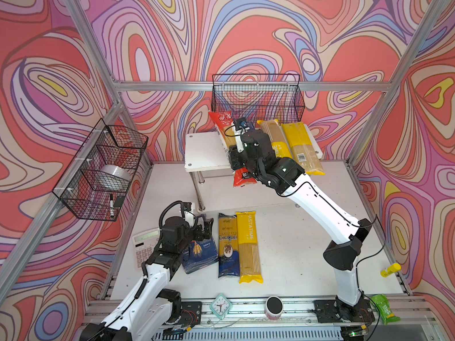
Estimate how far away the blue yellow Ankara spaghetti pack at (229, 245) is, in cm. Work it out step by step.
Actual span ≈ 26.8 cm
Edge pixels: (229, 214), (229, 276)
Span in the image = 276 − 214 = 62 px
Focal length ≈ 210 px
Distance = focal length × actual span / span in the image = 210 × 26.8 / 62 = 90.8 cm
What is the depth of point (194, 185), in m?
0.806
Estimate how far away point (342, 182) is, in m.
1.150
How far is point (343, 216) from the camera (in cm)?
48.7
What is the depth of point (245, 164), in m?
0.598
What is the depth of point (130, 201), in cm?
107.1
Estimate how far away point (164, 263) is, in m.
0.584
